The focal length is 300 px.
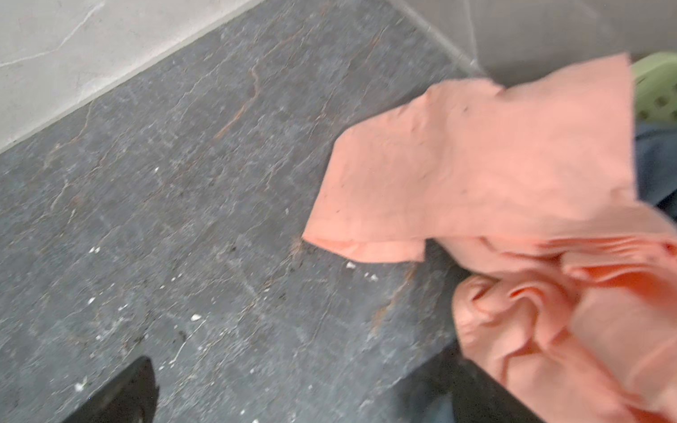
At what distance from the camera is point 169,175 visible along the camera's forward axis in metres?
0.342

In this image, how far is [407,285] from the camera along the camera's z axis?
0.955 ft

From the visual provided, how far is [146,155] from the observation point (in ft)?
1.155

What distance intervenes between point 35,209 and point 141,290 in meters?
0.191

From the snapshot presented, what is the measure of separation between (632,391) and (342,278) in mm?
195

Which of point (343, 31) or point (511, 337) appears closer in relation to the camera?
point (511, 337)

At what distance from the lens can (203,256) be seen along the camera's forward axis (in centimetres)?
30.7

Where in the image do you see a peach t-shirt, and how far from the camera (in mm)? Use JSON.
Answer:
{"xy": [499, 172], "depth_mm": 211}

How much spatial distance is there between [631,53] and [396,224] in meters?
0.258

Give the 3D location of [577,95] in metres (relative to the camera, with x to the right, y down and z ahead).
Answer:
(0.171, -0.079, 0.237)

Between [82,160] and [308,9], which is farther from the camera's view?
[308,9]

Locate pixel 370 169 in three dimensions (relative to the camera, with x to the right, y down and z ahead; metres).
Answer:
(0.028, -0.038, 0.293)

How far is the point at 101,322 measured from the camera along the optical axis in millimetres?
289

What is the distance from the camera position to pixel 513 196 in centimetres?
20.4

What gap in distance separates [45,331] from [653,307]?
471mm

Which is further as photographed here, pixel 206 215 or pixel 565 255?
pixel 206 215

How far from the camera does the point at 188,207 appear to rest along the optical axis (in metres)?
0.327

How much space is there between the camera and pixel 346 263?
300mm
